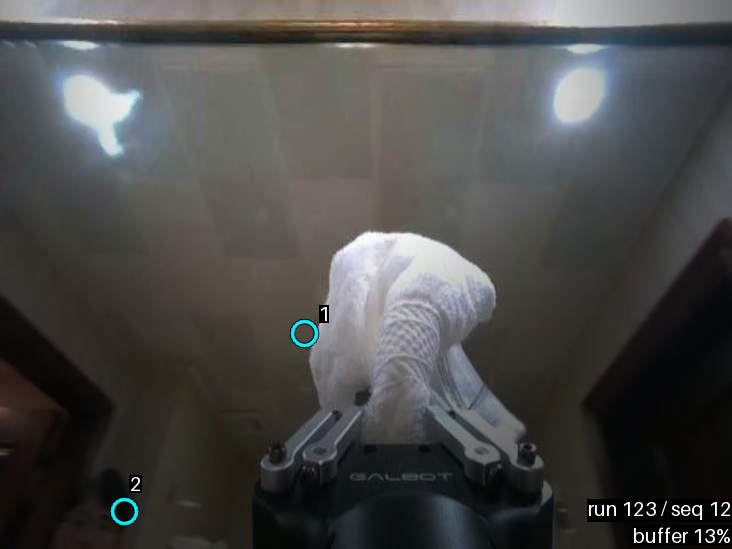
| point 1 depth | 1.57 m |
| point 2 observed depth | 1.22 m |
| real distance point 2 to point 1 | 0.77 m |
